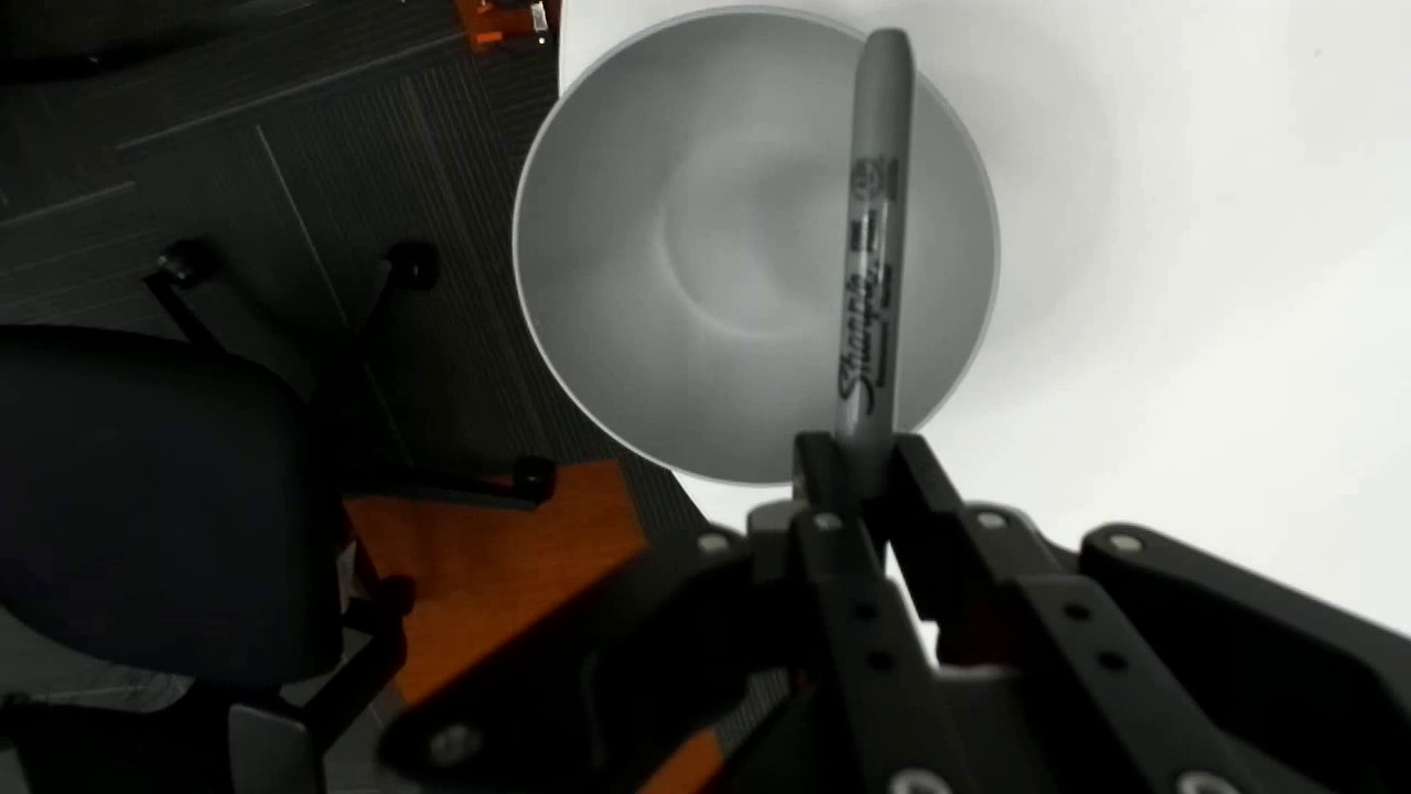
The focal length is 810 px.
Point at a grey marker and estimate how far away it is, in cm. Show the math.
Position in the image: (884, 86)
Edges: (844, 261), (901, 264)
Size in the image = √((901 - 844)² + (264 - 261)²) = 57 px
Actual size ≈ 1.1 cm
Depth = focal length · actual size / size in the image = 810 · 1.1 / 57 = 15.6 cm
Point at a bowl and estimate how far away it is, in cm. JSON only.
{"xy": [684, 183], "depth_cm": 33.7}
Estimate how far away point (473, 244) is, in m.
1.15
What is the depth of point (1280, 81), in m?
0.29
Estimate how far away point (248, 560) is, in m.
0.87
